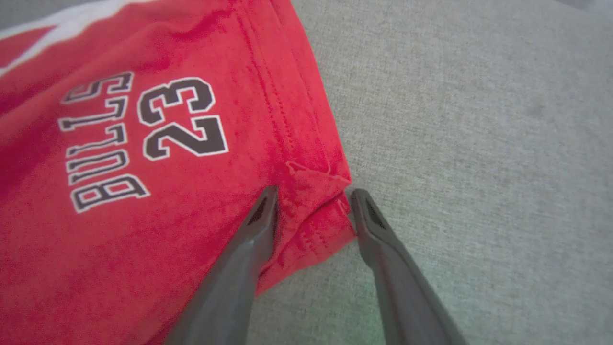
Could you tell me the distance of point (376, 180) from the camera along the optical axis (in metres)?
0.106

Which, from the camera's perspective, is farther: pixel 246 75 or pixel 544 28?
pixel 544 28

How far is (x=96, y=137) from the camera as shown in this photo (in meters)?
0.107

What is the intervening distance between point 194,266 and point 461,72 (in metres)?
0.161

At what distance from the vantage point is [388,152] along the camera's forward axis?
111mm

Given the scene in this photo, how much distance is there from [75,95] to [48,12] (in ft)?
0.207

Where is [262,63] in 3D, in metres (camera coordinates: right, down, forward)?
(-0.023, -0.055, 0.121)

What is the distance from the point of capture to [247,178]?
0.105 m

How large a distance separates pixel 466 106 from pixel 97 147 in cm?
17.9

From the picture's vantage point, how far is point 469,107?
0.120m

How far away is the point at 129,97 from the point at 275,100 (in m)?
0.071

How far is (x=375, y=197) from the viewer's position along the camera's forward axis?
0.104 metres

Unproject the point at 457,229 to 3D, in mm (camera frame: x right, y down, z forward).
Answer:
(66, 25, 103)

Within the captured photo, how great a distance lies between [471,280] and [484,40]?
13.2 cm

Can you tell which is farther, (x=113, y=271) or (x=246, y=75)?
(x=246, y=75)

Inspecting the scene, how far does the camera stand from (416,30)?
13.3cm

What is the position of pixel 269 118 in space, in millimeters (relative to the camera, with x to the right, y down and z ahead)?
(-18, -25, 111)

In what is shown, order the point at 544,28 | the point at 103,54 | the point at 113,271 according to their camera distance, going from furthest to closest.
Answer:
1. the point at 544,28
2. the point at 103,54
3. the point at 113,271

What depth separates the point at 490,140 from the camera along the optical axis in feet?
0.378

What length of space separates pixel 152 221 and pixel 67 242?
0.034m

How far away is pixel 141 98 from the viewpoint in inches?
4.47

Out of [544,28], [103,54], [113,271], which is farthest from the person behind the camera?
[544,28]

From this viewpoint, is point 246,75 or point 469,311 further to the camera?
point 246,75
